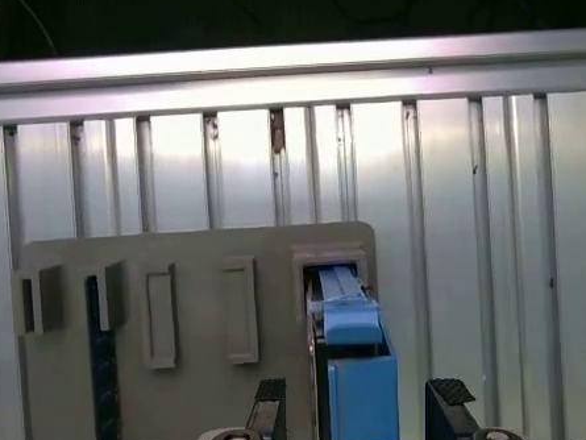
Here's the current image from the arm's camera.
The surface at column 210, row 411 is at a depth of 0.311m.
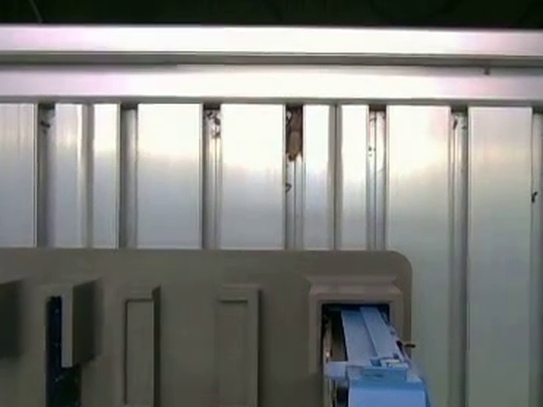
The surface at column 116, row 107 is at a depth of 0.291m.
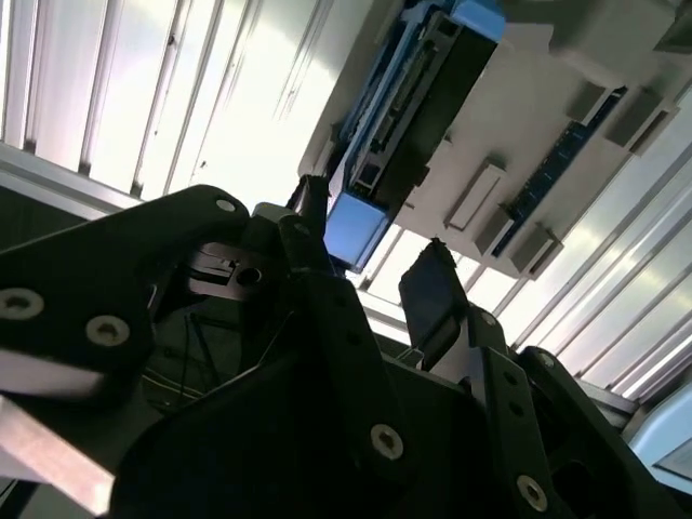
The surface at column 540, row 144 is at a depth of 0.301m.
